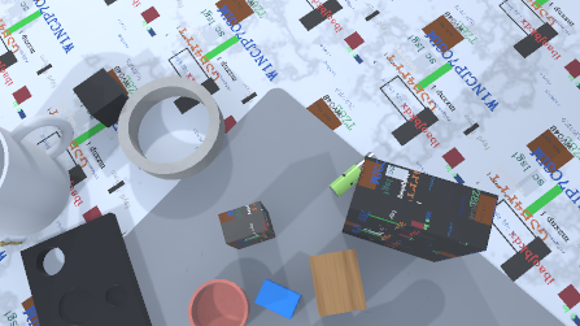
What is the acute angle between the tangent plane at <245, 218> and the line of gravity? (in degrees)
90°
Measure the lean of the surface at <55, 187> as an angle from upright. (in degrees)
0°
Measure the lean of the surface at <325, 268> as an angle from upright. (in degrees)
90°
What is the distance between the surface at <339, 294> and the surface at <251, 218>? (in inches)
3.6 inches
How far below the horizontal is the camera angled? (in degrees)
74°
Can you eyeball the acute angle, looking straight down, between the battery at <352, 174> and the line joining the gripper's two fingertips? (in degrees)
39°
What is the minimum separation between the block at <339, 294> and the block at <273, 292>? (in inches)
0.5 inches
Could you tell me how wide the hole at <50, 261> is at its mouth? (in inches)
1.0 inches
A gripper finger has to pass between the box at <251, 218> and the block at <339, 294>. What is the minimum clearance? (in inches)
1.5 inches
